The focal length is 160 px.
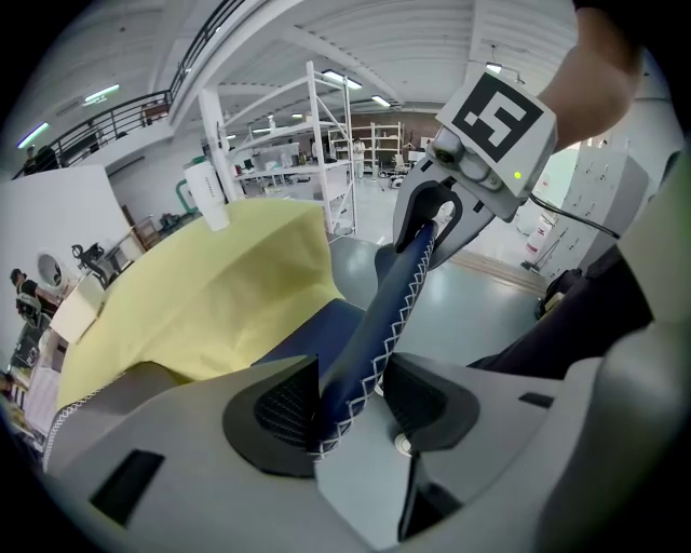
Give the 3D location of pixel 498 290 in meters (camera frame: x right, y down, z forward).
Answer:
(1.387, 0.160, 1.179)

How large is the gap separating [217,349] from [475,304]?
1.57 m

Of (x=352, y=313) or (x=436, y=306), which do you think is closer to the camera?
(x=352, y=313)

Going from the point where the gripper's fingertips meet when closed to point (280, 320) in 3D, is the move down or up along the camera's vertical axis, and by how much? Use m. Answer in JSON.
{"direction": "down", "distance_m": 0.084}

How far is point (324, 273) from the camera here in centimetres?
58.3

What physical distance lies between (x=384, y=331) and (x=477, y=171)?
156 mm

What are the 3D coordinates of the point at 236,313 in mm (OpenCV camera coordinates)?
(-265, 99, 343)

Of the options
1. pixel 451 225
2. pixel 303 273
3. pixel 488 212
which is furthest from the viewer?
pixel 303 273

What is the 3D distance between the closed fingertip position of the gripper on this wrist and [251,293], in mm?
361

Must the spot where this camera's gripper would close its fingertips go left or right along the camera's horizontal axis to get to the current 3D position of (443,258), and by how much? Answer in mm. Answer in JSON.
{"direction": "right", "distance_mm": 95}

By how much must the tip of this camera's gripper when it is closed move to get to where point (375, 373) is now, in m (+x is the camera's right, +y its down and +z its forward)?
(0.010, 0.011, -0.016)

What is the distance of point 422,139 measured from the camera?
4266 millimetres

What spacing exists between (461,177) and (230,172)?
10.796 feet

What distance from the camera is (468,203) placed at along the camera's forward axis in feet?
0.41

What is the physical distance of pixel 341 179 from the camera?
1.82 meters

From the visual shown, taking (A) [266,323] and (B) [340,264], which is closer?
(A) [266,323]

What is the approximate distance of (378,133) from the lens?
4791 millimetres

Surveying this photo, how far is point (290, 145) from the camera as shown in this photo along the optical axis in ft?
6.09

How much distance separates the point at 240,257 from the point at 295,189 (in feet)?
5.73

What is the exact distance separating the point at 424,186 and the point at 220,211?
0.59m

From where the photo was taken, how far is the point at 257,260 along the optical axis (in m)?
0.38

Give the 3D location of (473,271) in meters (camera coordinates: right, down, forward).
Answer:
(1.286, -0.010, 1.423)

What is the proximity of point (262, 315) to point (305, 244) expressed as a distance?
0.25 m

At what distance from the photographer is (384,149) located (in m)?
4.92

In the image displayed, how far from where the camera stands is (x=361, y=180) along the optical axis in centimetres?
508.7

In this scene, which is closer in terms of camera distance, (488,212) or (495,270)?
(488,212)

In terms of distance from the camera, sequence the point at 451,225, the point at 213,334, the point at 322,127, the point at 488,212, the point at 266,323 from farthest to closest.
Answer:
1. the point at 322,127
2. the point at 266,323
3. the point at 213,334
4. the point at 451,225
5. the point at 488,212
